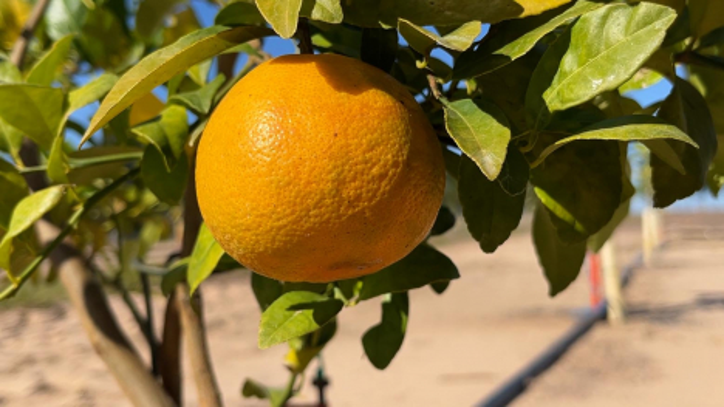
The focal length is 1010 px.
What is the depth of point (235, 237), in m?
0.311
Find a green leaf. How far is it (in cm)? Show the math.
Position in the image: (169, 67)
Edge pixels: (82, 140), (260, 27)
Size in pixels = √((260 − 82)² + (140 − 27)²) = 211 px
Actual size ≈ 6.5 cm
Distance = focal length × actual size ÷ size in pixels = 1010 × 6.5 ÷ 211 = 31.1 cm
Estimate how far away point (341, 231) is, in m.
0.306
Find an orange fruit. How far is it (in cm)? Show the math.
Position in the image: (317, 169)
Edge pixels: (197, 169), (441, 169)
Size in pixels = 441 − 197 = 244 px
Actual size ≈ 7.4 cm
Distance = focal length × actual size ÷ size in pixels = 1010 × 7.4 ÷ 244 = 30.6 cm
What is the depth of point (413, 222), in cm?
31.4
